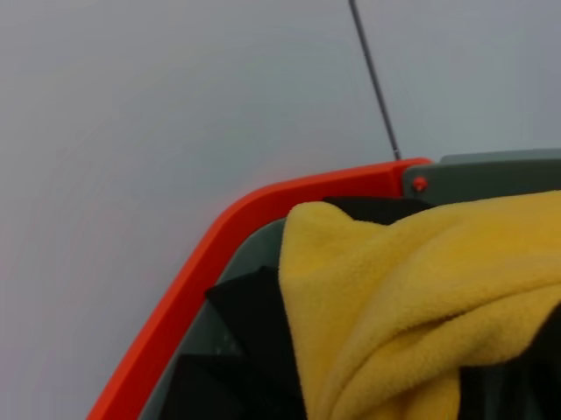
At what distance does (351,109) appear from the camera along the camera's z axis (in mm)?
390

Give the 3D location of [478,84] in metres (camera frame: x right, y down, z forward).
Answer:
(0.164, -0.104, 0.434)

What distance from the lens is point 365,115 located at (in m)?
0.40

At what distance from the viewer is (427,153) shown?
1.410 ft

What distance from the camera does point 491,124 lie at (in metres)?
0.45

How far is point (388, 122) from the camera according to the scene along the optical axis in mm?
412

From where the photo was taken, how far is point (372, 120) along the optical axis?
403 mm

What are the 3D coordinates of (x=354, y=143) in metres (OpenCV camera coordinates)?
(0.059, -0.051, 0.394)

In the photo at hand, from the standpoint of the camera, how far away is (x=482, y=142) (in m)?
0.45

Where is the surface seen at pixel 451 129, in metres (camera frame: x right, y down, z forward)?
(0.144, -0.067, 0.436)

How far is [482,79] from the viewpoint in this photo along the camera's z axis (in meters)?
0.43

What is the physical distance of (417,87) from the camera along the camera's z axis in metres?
0.41
